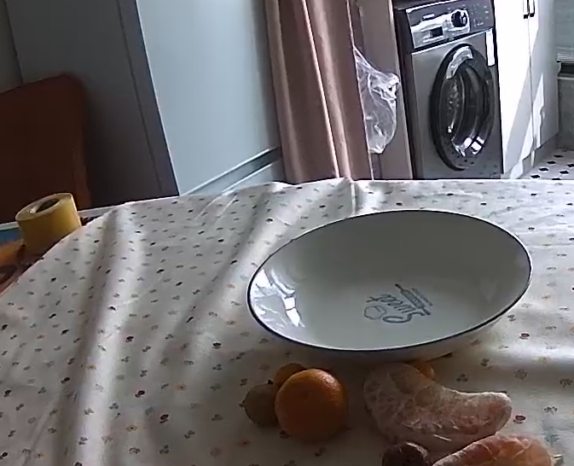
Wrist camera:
What distance is the spot at pixel (384, 195) from the camera at? Tell me briefly.
The depth of the spot at pixel (384, 195) is 70.0 cm.
How far off is the spot at pixel (270, 312) from whoever took this picture? Tell me briefly.
The depth at the spot at pixel (270, 312) is 46.1 cm.
Find the distance between the spot at pixel (317, 167) and the camera. Answer in a sentence.
The distance from the camera to the spot at pixel (317, 167) is 155.5 cm.
The spot at pixel (198, 372): less than 85 cm from camera? (yes/no)
Yes.
